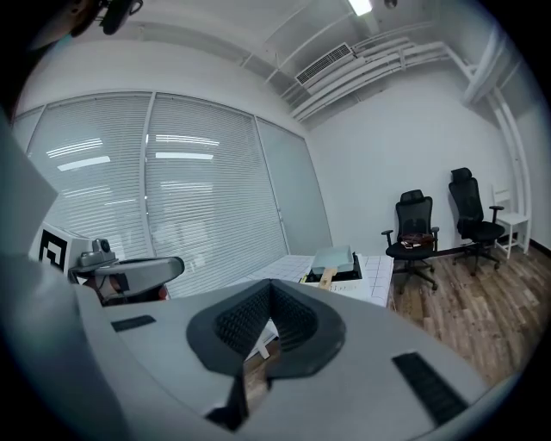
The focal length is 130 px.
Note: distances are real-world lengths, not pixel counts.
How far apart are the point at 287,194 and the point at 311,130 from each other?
1.688 meters

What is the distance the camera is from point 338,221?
83.67 inches

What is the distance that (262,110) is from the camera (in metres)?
1.454

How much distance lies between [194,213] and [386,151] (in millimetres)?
2433

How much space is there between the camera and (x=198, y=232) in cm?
79.3

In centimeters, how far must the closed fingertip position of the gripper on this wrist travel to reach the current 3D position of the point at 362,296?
36.2

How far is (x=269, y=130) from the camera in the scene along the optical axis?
59.03 inches

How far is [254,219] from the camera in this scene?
3.637ft

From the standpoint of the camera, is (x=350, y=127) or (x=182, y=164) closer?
(x=182, y=164)

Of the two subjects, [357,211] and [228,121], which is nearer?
[228,121]

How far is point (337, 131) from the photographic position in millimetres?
1875

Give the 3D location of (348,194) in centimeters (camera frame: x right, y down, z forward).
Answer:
(119.9, -39.2, 195.1)

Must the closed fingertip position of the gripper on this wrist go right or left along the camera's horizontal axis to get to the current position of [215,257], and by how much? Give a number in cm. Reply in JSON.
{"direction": "left", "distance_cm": 40.2}

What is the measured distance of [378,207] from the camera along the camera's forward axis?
1.655 m

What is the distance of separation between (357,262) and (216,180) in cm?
104.0

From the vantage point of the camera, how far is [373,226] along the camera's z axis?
174.3 centimetres

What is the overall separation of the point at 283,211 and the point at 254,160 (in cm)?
60.2

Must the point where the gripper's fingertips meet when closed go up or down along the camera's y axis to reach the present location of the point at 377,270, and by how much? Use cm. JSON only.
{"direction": "down", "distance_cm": 19.0}

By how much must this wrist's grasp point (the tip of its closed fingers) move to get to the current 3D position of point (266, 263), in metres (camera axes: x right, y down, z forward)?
(-0.066, 0.339, 0.997)

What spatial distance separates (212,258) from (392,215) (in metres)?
2.271

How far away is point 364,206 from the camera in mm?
1800

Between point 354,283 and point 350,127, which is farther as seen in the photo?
point 350,127

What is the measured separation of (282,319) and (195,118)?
1.412m

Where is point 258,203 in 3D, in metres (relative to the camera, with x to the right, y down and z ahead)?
(-0.145, -0.132, 1.170)

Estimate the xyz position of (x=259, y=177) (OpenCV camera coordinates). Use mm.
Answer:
(-148, -402, 1235)

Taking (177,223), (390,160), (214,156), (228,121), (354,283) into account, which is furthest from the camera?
(390,160)

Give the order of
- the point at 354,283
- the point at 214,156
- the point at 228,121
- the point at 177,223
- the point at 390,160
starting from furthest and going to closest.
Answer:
the point at 390,160, the point at 228,121, the point at 214,156, the point at 177,223, the point at 354,283
